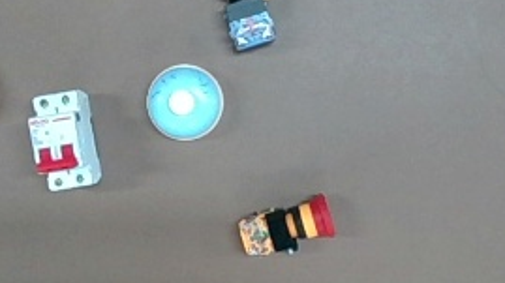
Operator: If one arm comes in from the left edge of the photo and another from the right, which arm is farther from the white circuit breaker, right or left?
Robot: right
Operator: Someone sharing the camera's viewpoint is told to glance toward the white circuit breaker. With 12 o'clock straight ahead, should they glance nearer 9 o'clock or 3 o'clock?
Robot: 9 o'clock
